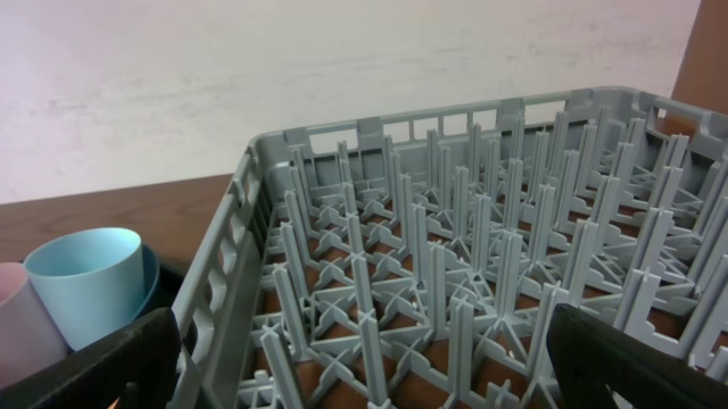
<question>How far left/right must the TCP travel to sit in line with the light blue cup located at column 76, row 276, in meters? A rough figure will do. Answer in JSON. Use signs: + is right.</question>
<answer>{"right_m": -0.20}</answer>
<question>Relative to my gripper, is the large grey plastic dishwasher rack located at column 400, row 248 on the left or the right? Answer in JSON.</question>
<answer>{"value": "right"}</answer>
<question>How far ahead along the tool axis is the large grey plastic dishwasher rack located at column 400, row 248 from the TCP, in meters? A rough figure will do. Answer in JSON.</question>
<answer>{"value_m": 0.25}</answer>
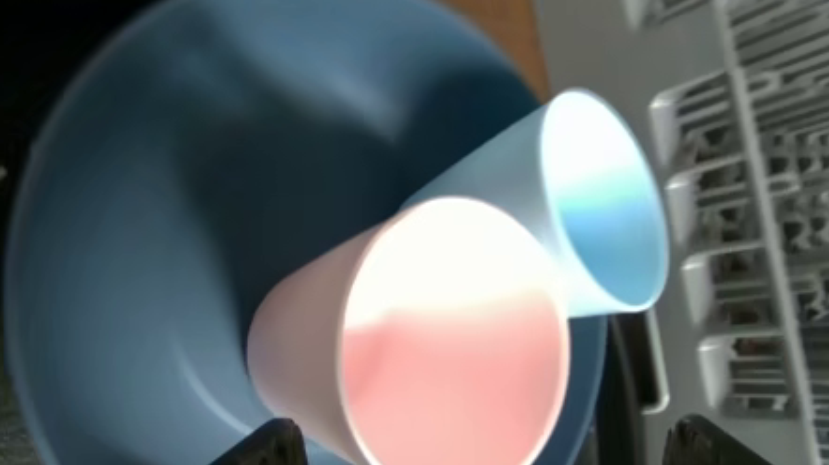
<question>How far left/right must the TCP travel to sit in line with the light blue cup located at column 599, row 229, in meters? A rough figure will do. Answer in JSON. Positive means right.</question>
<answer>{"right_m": 0.04}</answer>
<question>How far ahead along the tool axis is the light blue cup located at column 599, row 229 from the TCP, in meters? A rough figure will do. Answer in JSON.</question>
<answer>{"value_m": 0.14}</answer>
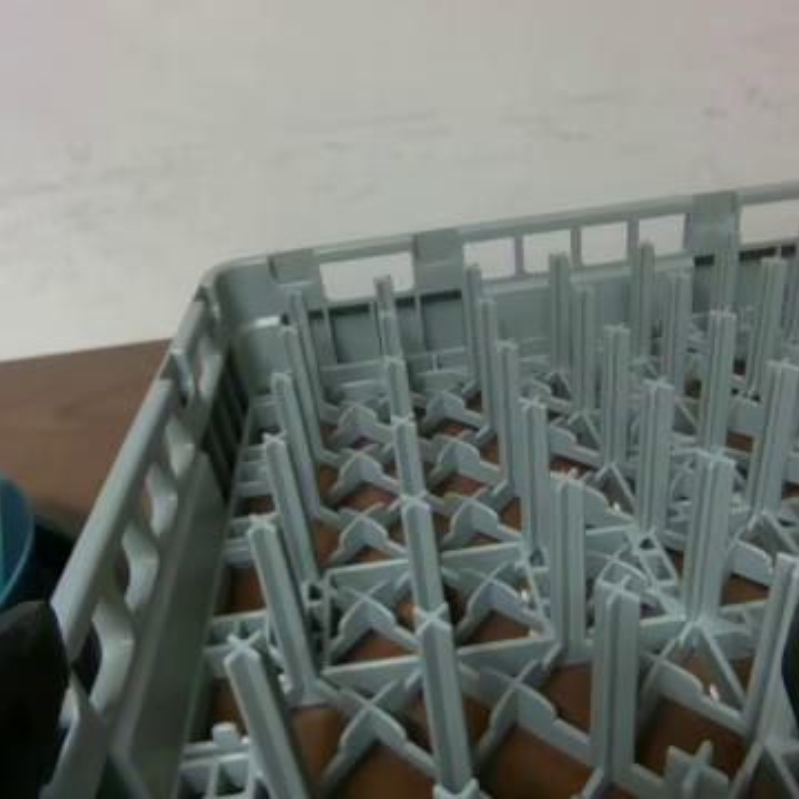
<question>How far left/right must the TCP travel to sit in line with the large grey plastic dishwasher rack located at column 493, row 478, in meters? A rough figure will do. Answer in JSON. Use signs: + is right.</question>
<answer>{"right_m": 0.04}</answer>
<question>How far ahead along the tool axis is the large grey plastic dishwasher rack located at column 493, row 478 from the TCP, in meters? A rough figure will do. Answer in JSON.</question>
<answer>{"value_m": 0.26}</answer>
